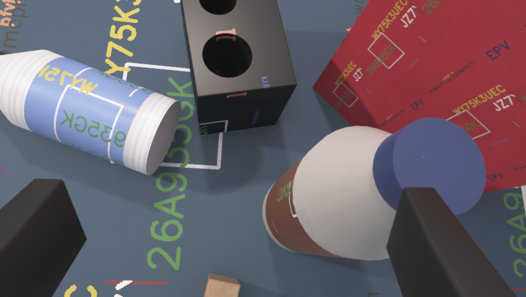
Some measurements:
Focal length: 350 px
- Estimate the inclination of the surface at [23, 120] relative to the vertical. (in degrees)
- 26°
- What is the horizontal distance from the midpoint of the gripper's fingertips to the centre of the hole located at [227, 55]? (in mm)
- 100 mm
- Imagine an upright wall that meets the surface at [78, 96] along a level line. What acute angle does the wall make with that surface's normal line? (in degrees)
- 2°
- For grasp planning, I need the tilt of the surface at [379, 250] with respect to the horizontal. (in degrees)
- 63°
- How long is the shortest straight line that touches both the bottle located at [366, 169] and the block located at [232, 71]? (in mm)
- 42 mm
